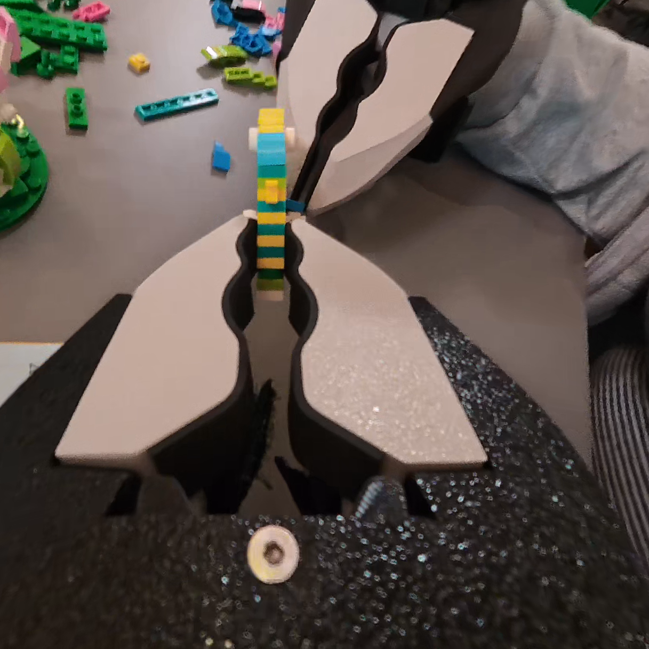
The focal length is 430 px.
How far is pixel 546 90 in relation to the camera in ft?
0.868

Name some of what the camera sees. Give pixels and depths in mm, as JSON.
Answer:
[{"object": "small striped lego fish", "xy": [271, 187], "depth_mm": 110}]

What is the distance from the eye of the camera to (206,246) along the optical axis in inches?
4.16

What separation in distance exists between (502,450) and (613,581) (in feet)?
0.058

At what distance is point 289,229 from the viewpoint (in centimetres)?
11.6

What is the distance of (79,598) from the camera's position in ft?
0.157

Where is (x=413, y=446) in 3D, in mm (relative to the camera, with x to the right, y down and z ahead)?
(12, 17, 71)

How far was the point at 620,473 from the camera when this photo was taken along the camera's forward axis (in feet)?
0.858

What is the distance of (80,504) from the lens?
0.191ft

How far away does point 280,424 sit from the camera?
0.168 metres

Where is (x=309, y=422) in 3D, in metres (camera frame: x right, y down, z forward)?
(-0.004, 0.015, 0.074)

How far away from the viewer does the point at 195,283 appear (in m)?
0.095
